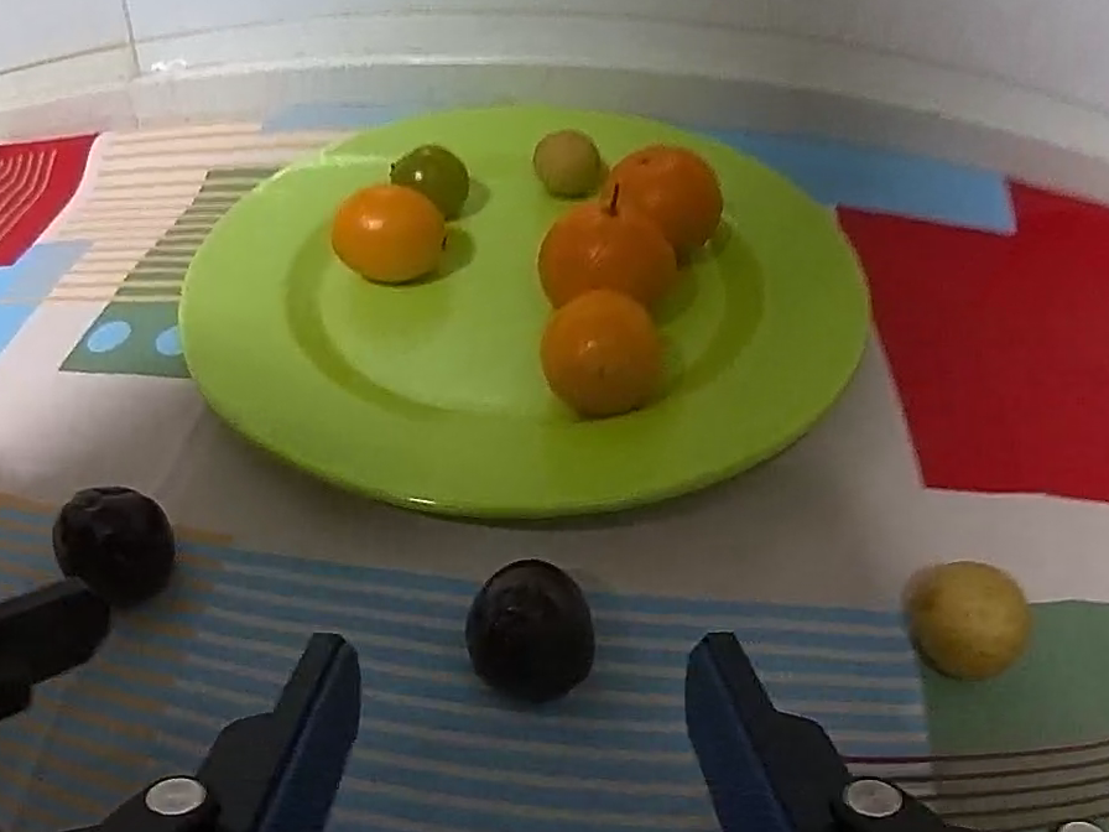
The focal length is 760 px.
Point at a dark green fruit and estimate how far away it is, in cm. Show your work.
Pixel: (527, 630)
Endpoints: (511, 563), (546, 701)
Size in pixels = sqrt((546 - 511)^2 + (701 - 563)^2) = 142 px
True size: about 2.8 cm
Distance = focal length * true size / size in pixels = 760 * 2.8 / 142 = 15.0 cm
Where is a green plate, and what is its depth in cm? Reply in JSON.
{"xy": [411, 395], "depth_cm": 20.7}
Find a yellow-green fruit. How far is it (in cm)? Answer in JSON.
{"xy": [968, 613], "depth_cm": 13.8}
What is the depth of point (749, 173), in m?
0.268
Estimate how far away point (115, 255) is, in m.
0.275
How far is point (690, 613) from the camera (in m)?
0.164
